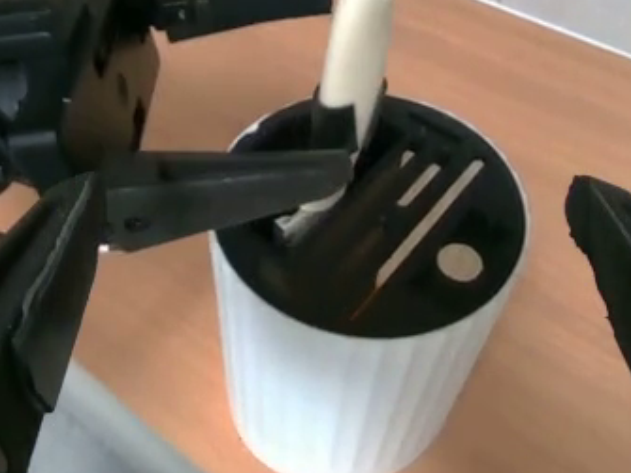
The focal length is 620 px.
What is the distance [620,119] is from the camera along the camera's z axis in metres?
0.62

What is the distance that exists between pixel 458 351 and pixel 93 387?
11.46 inches

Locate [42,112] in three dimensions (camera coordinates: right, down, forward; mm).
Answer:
(-81, -37, 177)

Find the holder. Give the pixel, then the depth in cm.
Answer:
[343, 406], 30.1 cm

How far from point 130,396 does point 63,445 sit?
94.3cm

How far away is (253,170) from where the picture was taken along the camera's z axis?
18.8cm

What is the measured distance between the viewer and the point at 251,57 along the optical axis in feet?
2.23

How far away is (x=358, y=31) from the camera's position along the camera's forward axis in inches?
7.89

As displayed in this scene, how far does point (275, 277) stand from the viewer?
26.6 centimetres

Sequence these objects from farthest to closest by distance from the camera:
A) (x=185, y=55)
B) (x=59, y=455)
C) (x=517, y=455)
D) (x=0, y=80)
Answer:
1. (x=59, y=455)
2. (x=185, y=55)
3. (x=517, y=455)
4. (x=0, y=80)

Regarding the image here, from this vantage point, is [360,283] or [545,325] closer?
[360,283]

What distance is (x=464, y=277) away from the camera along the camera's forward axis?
0.27m

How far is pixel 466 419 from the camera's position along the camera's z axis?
436 mm

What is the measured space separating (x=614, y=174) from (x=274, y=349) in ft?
1.41

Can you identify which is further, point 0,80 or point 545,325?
point 545,325

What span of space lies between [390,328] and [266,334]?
5.8 centimetres

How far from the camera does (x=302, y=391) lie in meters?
0.30

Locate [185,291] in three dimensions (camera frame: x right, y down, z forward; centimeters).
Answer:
(-10.5, 4.3, 49.5)
